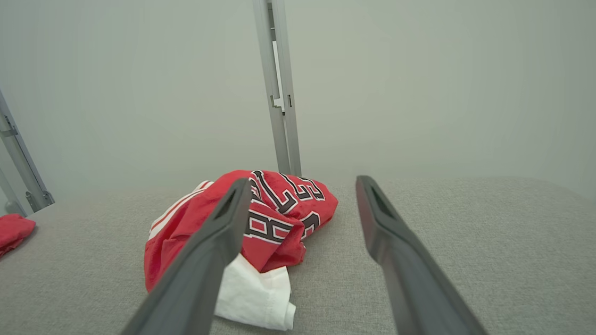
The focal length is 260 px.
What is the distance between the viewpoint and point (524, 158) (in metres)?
0.74

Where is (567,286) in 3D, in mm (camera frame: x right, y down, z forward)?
(263, 117, 248)

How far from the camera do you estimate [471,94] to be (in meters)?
0.70

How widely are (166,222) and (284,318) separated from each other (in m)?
0.16

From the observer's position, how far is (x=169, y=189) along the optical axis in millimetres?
554

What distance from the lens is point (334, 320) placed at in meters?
0.24

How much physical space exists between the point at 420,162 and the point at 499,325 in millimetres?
616

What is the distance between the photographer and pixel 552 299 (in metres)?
0.24

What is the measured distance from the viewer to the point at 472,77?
2.237 ft

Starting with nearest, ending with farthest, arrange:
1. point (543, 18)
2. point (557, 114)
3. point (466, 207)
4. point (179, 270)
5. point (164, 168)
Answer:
point (179, 270) → point (466, 207) → point (543, 18) → point (557, 114) → point (164, 168)

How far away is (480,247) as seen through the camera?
30.8 cm

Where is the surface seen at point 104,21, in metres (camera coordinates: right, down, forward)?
(-0.585, -0.443, 0.759)

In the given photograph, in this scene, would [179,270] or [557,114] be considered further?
[557,114]

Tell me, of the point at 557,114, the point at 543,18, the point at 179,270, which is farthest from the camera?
the point at 557,114

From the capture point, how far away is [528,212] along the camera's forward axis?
1.197ft

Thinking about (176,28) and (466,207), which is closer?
(466,207)

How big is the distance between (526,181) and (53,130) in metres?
1.40

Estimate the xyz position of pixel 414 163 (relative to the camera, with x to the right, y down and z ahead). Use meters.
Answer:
(0.350, -0.012, 0.792)

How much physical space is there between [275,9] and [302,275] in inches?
26.24

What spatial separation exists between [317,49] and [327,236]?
0.54m

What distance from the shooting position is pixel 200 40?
0.75 m

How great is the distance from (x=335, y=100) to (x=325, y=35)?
174 millimetres

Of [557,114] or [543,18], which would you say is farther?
[557,114]
